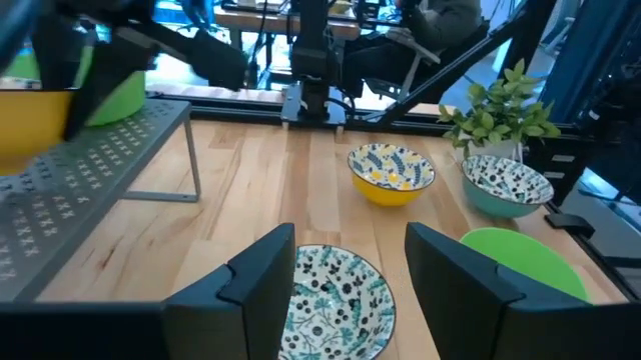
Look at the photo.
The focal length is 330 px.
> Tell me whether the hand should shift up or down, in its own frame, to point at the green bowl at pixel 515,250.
Down
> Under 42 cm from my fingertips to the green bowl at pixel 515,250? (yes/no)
Yes
